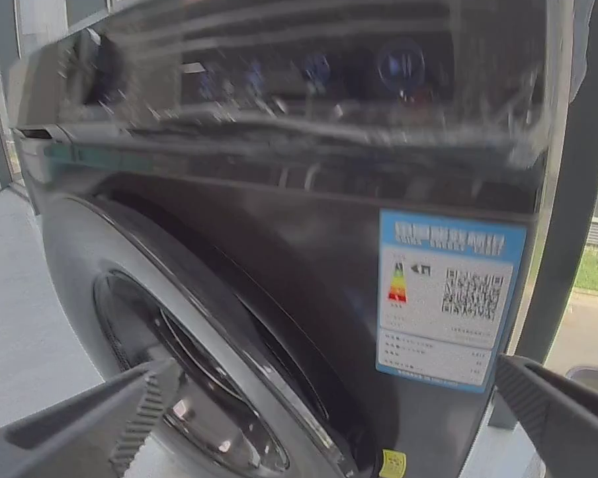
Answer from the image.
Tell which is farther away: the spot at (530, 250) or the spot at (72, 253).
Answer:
spot at (72, 253)
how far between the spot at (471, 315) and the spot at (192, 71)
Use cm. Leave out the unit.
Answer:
20.0
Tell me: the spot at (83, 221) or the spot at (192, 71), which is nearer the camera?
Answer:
spot at (192, 71)
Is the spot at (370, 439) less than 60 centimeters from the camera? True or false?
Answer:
true
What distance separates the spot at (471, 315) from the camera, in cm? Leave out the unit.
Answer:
16.0
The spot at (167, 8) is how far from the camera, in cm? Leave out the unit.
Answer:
17.7
